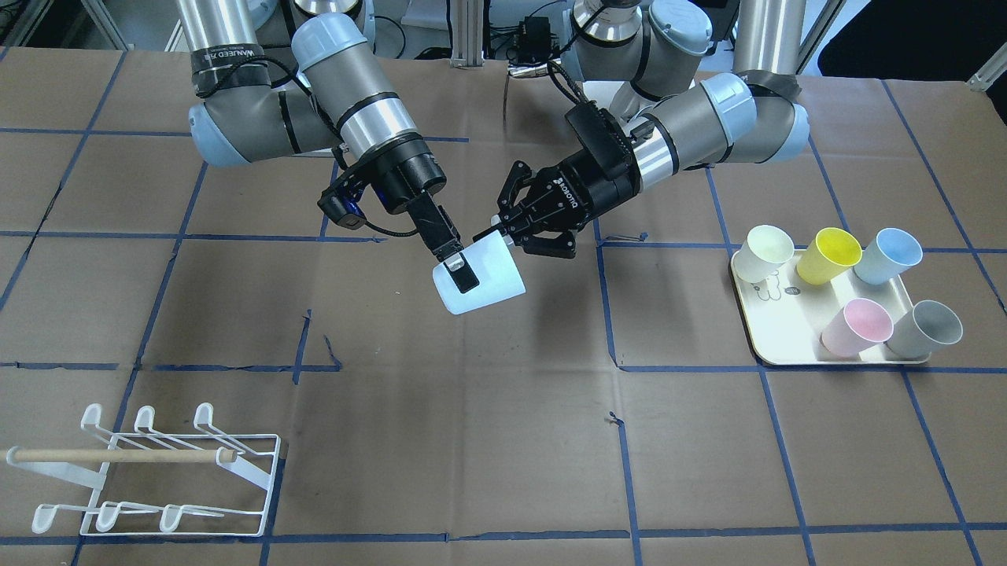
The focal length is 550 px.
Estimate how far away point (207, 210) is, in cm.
98.1
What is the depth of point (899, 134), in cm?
115.7
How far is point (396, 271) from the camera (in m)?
0.939
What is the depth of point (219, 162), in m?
0.655
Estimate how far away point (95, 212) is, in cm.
96.4
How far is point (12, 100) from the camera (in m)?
1.090
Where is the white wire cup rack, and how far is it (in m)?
(121, 519), 0.716 m
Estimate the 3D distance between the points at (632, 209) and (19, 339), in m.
1.024
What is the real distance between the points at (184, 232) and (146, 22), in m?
2.197
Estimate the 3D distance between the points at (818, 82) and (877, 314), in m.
0.637
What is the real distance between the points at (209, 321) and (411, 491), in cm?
42.4
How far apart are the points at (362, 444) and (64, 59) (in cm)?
107.4
